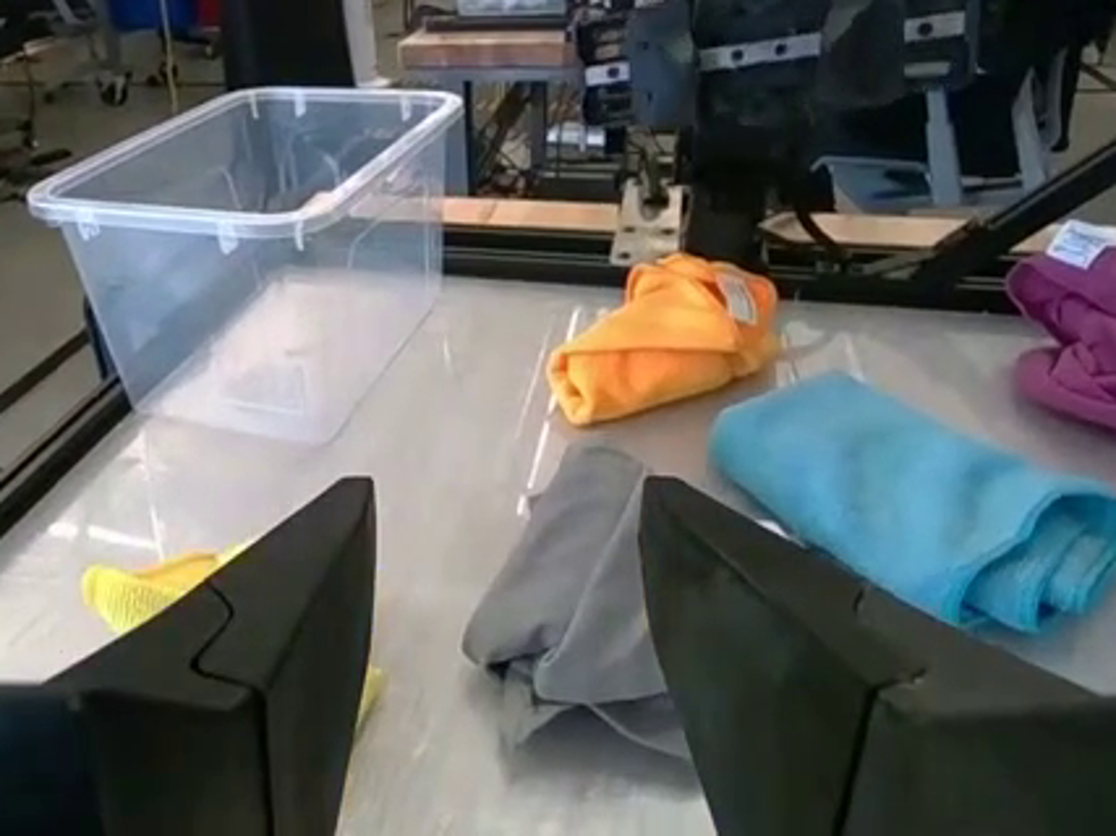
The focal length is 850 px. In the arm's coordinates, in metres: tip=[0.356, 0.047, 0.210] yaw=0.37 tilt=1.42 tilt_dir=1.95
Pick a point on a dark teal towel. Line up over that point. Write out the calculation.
Dark teal towel: at (984, 534)
Where the gripper would land: below the image
Error right in the image ≈ 0.209 m
Error up in the image ≈ 0.195 m
Image right, in the arm's axes = (cos(yaw), sin(yaw)) = (cos(0.37), sin(0.37)) = (0.932, 0.362)
Image up, in the arm's axes = (-sin(yaw), cos(yaw)) = (-0.362, 0.932)
Move = error right * image right + error up * image up = 0.209 * (0.932, 0.362) + 0.195 * (-0.362, 0.932) = (0.124, 0.257) m
Target = tip + move = (0.356, 0.047) + (0.124, 0.257) = (0.480, 0.304) m
Distance to move = sqrt(0.124^2 + 0.257^2) = 0.285 m
Already lined up (within 0.02 m)? 0.285 >= 0.02, so no
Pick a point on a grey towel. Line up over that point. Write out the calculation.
Grey towel: at (558, 625)
Where the gripper would land: below the image
Error right in the image ≈ 0.021 m
Error up in the image ≈ 0.148 m
Image right, in the arm's axes = (cos(yaw), sin(yaw)) = (cos(0.37), sin(0.37)) = (0.932, 0.362)
Image up, in the arm's axes = (-sin(yaw), cos(yaw)) = (-0.362, 0.932)
Move = error right * image right + error up * image up = 0.021 * (0.932, 0.362) + 0.148 * (-0.362, 0.932) = (-0.034, 0.146) m
Target = tip + move = (0.356, 0.047) + (-0.034, 0.146) = (0.322, 0.193) m
Distance to move = sqrt((-0.034)^2 + 0.146^2) = 0.150 m
Already lined up (within 0.02 m)? 0.150 >= 0.02, so no
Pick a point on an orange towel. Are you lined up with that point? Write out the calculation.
Orange towel: at (686, 338)
Where the gripper would land: below the image
Error right in the image ≈ 0.120 m
Error up in the image ≈ 0.353 m
Image right, in the arm's axes = (cos(yaw), sin(yaw)) = (cos(0.37), sin(0.37)) = (0.932, 0.362)
Image up, in the arm's axes = (-sin(yaw), cos(yaw)) = (-0.362, 0.932)
Move = error right * image right + error up * image up = 0.120 * (0.932, 0.362) + 0.353 * (-0.362, 0.932) = (-0.016, 0.372) m
Target = tip + move = (0.356, 0.047) + (-0.016, 0.372) = (0.340, 0.419) m
Distance to move = sqrt((-0.016)^2 + 0.372^2) = 0.372 m
Lined up (within 0.02 m)? 0.372 >= 0.02, so no
